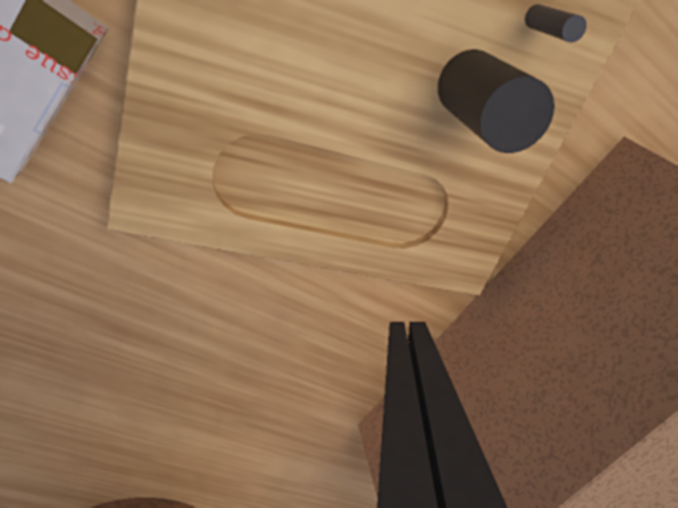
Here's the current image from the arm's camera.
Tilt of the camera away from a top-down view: 34 deg
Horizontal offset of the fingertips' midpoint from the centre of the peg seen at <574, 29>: 7.7 centimeters
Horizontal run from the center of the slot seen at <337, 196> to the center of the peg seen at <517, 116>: 5.8 centimeters
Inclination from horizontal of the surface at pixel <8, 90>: 0 deg
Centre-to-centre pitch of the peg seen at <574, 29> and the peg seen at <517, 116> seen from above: 2.8 centimeters
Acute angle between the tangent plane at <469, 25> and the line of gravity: 90 deg
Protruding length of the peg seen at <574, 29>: 2.3 centimeters
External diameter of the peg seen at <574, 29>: 0.7 centimeters
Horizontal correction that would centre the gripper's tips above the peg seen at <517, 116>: 5.1 centimeters
